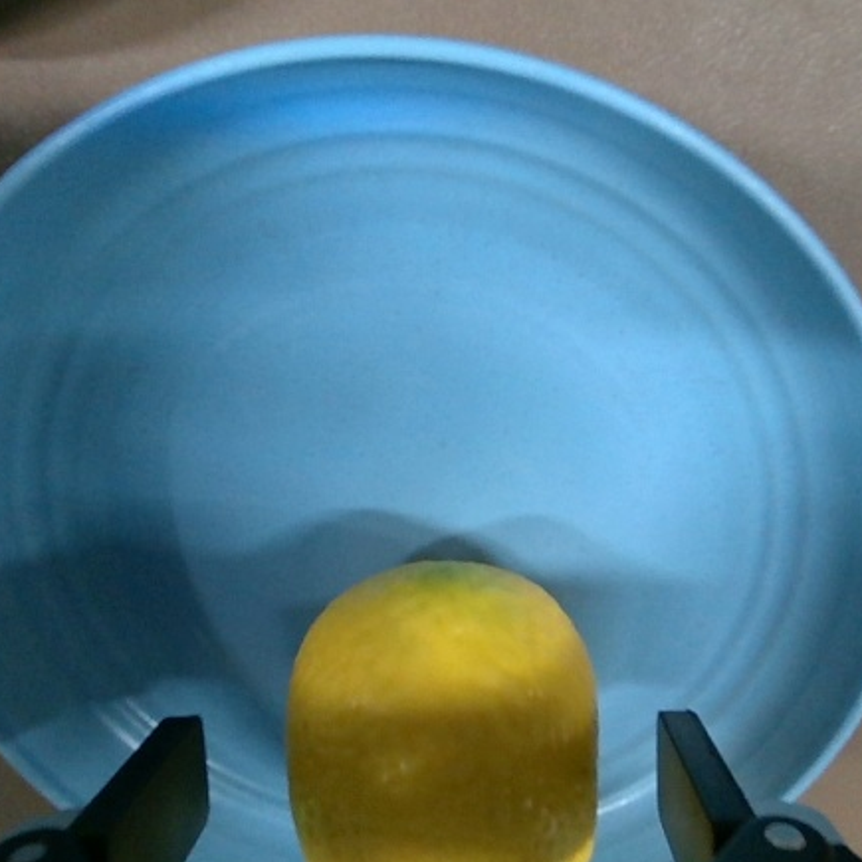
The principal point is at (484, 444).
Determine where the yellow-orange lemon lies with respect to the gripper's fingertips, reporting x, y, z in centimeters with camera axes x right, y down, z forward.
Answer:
0.4, -1.5, -4.1
